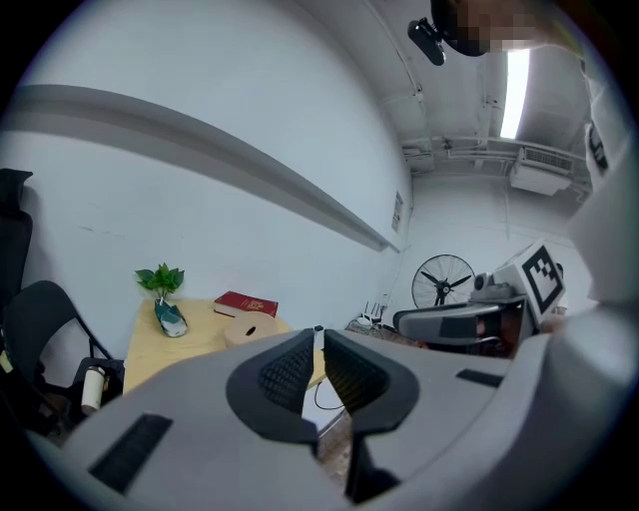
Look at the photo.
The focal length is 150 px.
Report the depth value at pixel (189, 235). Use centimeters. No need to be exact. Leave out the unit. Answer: 57
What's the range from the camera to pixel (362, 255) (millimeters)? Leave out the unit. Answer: 1789
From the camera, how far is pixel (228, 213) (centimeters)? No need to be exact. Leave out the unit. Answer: 68
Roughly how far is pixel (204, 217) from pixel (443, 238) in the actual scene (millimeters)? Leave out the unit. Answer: 3110
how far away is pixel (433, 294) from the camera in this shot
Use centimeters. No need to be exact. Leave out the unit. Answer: 157
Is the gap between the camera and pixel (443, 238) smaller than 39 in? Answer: nope
